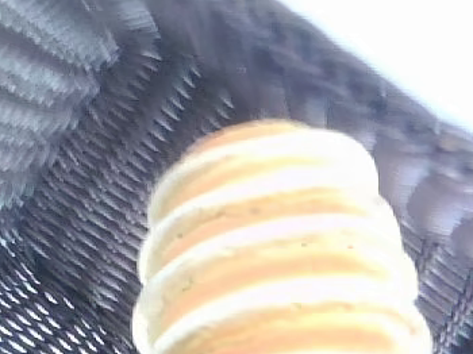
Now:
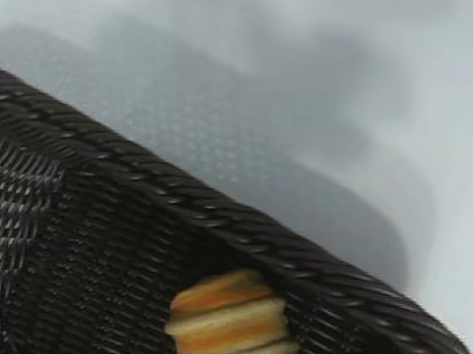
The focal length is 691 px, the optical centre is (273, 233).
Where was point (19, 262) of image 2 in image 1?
[52, 154]
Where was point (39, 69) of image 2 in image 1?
out of view
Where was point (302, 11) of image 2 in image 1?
out of view
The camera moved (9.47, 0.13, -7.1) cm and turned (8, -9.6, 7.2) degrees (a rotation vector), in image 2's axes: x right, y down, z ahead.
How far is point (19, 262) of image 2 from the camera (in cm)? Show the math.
In image 1: (52, 154)
Lens distortion: small
Without the rotation = (52, 154) rotated by (-8, 9.6, -7.2) degrees = (173, 272)
Shift in x = 173 - 19 = 154 px
Pixels from centre = 173 - 273 = -100 px
Depth = (focal length * move right - pixels from centre * move ahead) / shift = (691 * 9.47 - (-100) * (-7.1)) / 154 = (6543.77 - 710) / 154 = 5833.77 / 154 = 37.9 cm
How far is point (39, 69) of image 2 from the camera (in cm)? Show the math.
In image 1: out of view, so can't triangulate
Depth ~ 39.3 cm
